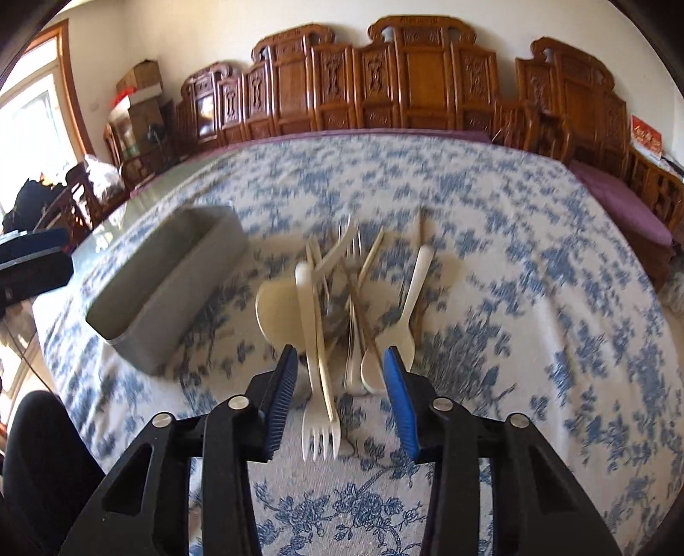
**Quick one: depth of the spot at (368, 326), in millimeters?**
193 mm

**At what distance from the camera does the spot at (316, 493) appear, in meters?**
0.121 m

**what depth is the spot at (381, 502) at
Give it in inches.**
4.4 in

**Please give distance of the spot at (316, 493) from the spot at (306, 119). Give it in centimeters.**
149.4 cm

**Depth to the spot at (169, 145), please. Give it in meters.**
1.420 m

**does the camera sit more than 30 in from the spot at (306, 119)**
yes

